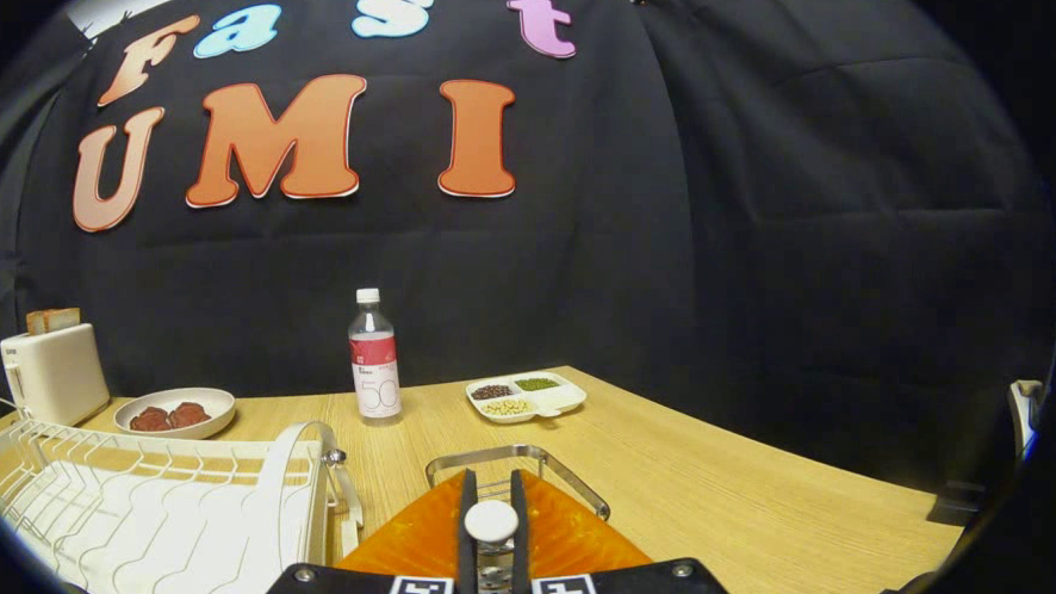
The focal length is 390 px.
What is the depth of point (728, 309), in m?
0.739
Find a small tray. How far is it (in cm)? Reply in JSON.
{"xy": [551, 401], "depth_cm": 47.9}
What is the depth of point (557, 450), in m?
0.364
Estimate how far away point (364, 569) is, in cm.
7.6
